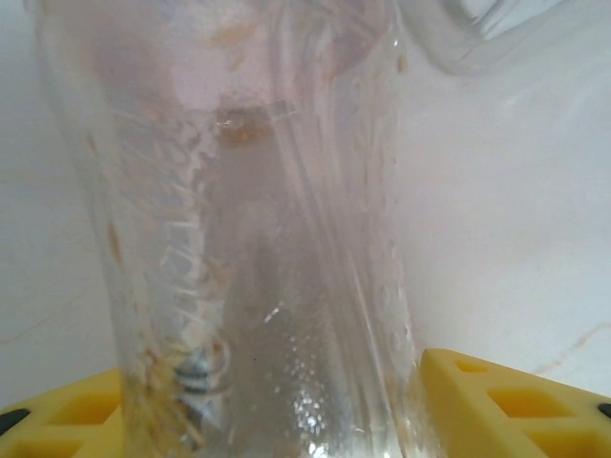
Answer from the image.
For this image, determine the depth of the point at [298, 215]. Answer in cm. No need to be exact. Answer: 11 centimeters
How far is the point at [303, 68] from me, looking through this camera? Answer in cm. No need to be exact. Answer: 12 centimeters
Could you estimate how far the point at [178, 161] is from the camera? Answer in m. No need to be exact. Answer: 0.11 meters
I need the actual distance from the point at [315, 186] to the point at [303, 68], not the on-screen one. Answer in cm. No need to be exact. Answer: 4 centimeters
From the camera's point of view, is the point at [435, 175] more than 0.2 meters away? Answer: No
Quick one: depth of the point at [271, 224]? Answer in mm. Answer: 108 millimeters
